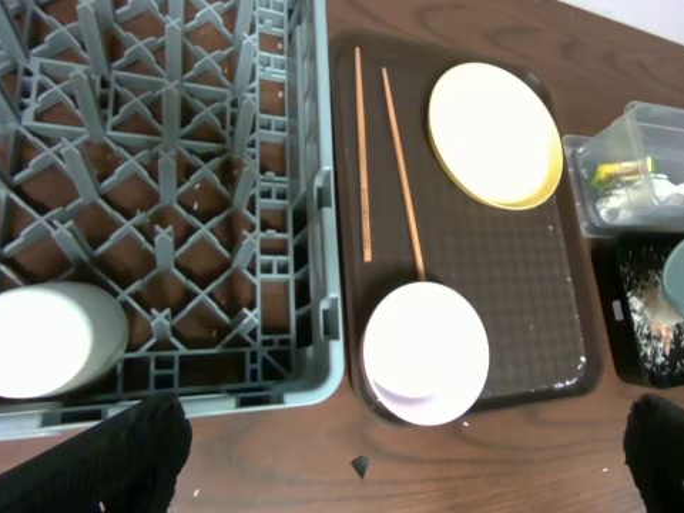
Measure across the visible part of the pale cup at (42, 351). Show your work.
Actual size ≈ 5.9 cm
Endpoints: (42, 284), (42, 398)
Apparent size = 398 - 284 = 114 px
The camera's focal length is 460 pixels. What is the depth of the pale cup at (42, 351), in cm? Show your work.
Distance from the camera = focal length * actual size / apparent size = 460 * 5.9 / 114 = 23.8 cm
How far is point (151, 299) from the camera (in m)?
0.352
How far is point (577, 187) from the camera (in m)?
0.587
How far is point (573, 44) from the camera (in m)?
0.670
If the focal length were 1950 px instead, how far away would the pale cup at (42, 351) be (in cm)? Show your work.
Distance from the camera = focal length * actual size / apparent size = 1950 * 5.9 / 114 = 100.9 cm
